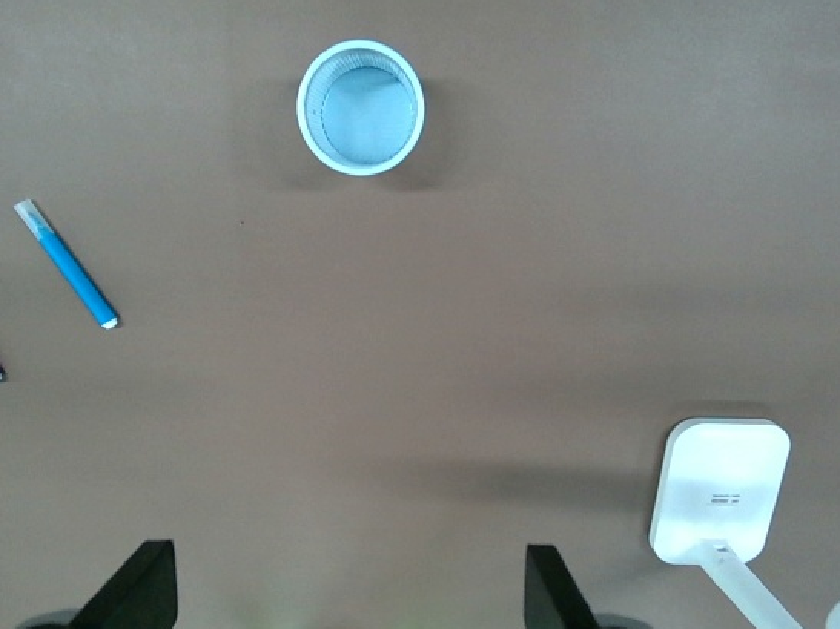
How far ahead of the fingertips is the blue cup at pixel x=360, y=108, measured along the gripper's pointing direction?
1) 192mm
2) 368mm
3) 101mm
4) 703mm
2
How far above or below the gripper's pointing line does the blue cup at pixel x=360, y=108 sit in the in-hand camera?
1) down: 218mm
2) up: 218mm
2
